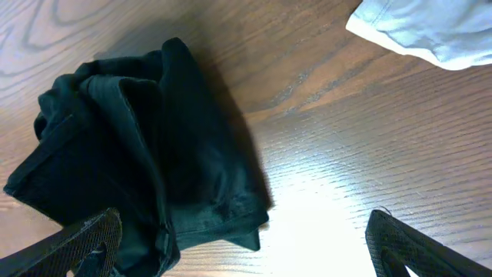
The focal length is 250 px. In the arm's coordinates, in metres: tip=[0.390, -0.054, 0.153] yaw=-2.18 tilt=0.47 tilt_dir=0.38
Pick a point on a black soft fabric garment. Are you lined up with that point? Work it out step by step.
Black soft fabric garment: pixel (137, 154)
Spot straight below the gripper: (310, 146)
Error right in the image ≈ -0.128 m
Error up in the image ≈ 0.001 m
Image right, in the arm's axes = (cos(yaw), sin(yaw)) = (cos(-2.18), sin(-2.18)) = (-0.572, -0.820)
Image up, in the arm's axes = (-sin(yaw), cos(yaw)) = (0.820, -0.572)
Move = error right × image right + error up × image up = -0.128 × (-0.572, -0.820) + 0.001 × (0.820, -0.572) = (0.074, 0.104) m
Goal = tip + move = (0.390, -0.054) + (0.074, 0.104) = (0.464, 0.050) m
Length of the move = √(0.074² + 0.104²) = 0.128 m
Lined up (within 0.02 m)? 0.128 ≥ 0.02, so no
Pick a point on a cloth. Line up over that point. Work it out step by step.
Cloth: pixel (436, 30)
Spot straight below the gripper: (310, 146)
Error right in the image ≈ 0.087 m
Error up in the image ≈ 0.097 m
Image right, in the arm's axes = (cos(yaw), sin(yaw)) = (cos(-2.18), sin(-2.18)) = (-0.572, -0.820)
Image up, in the arm's axes = (-sin(yaw), cos(yaw)) = (0.820, -0.572)
Move = error right × image right + error up × image up = 0.087 × (-0.572, -0.820) + 0.097 × (0.820, -0.572) = (0.030, -0.127) m
Goal = tip + move = (0.390, -0.054) + (0.030, -0.127) = (0.420, -0.181) m
Length of the move = √(0.030² + (-0.127)²) = 0.130 m
Lined up to begin with (within 0.02 m)? 0.130 ≥ 0.02, so no
